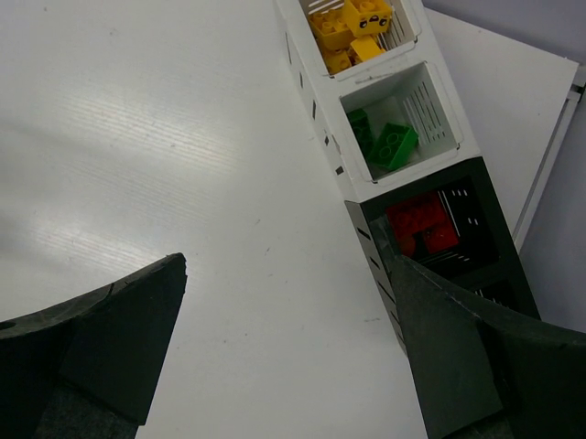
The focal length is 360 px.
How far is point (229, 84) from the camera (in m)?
0.42
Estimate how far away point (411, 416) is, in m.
0.44
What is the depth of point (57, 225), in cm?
43.0
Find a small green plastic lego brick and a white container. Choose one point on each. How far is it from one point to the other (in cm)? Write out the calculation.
Small green plastic lego brick: at (396, 144), depth ≈ 36.3 cm
White container: at (404, 86), depth ≈ 34.5 cm
Gap across the image ≈ 5.2 cm
Depth gap = 36.3 - 34.5 = 1.8 cm
Distance = sqrt(gap across the image^2 + depth gap^2) = sqrt(5.2^2 + 1.8^2) = 5.5 cm
